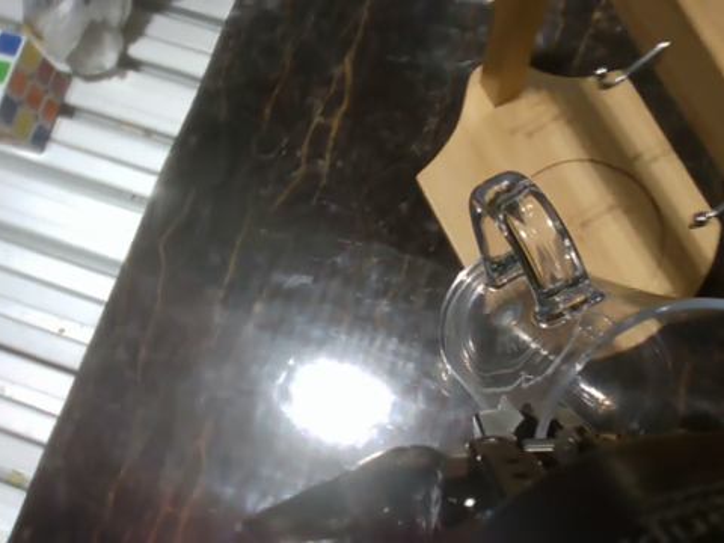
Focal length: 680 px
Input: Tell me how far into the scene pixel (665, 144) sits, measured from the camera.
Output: Roughly 16.6 in from the viewpoint.
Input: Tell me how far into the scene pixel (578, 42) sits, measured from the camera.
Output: Roughly 17.7 in from the viewpoint.
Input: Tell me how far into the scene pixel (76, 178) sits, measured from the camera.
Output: Roughly 18.2 in from the viewpoint.
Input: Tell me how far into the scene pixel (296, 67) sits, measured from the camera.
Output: Roughly 18.3 in from the viewpoint.
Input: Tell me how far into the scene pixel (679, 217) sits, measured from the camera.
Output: Roughly 16.1 in from the viewpoint.
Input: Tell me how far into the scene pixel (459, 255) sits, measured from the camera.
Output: Roughly 16.5 in from the viewpoint.
